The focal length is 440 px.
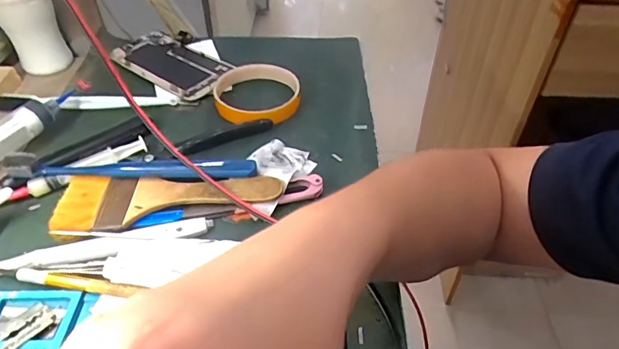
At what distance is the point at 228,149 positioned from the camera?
38.3 cm

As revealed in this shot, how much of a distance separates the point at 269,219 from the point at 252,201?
0.060ft

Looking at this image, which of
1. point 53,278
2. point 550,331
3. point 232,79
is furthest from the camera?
point 550,331

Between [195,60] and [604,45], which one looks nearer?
[195,60]

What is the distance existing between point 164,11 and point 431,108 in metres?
0.891

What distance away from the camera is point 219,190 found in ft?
1.060

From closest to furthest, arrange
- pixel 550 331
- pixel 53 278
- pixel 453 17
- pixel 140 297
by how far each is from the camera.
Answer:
pixel 140 297
pixel 53 278
pixel 453 17
pixel 550 331

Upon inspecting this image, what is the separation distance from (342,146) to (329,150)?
0.013 metres

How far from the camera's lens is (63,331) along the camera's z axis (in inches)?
10.29

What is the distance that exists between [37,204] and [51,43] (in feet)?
0.664

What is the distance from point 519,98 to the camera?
2.533ft

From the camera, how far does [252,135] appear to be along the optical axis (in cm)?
38.8

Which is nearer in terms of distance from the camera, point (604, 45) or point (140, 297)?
point (140, 297)

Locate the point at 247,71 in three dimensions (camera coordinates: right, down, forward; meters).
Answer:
(-0.064, -0.105, 0.450)

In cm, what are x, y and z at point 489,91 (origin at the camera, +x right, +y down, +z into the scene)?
(33.3, -15.4, 81.1)

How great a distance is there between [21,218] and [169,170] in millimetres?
113

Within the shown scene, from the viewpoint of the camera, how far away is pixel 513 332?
3.411 feet

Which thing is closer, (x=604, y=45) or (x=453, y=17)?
(x=604, y=45)

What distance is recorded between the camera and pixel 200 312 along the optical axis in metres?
0.121

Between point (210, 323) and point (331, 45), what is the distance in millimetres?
452

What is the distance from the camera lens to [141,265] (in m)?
0.286

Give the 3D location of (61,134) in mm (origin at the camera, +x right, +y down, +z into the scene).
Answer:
(-225, -37, 400)

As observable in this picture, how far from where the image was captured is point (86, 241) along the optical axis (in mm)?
299
